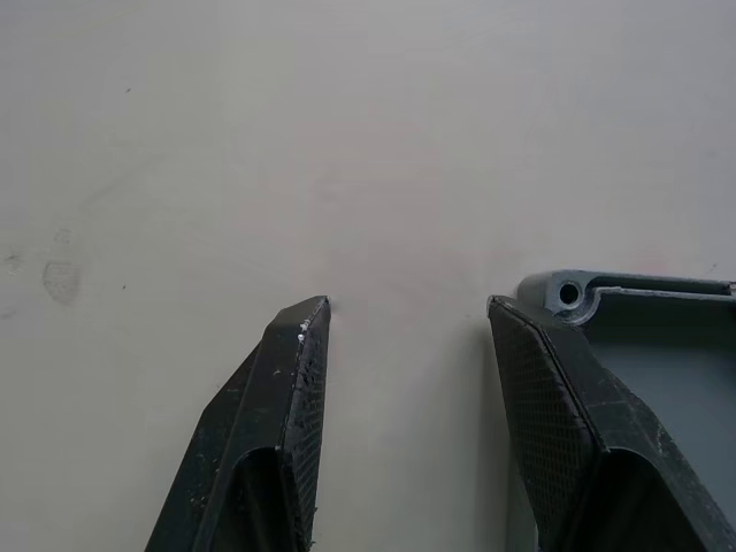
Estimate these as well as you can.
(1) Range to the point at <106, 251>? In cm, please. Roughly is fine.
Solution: approximately 11 cm
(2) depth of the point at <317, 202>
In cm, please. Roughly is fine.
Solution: approximately 11 cm
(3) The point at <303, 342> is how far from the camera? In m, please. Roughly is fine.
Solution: approximately 0.08 m
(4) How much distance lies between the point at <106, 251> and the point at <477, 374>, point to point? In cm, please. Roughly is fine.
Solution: approximately 9 cm
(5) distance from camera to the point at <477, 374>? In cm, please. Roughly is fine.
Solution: approximately 11 cm
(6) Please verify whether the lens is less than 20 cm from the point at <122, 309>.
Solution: yes
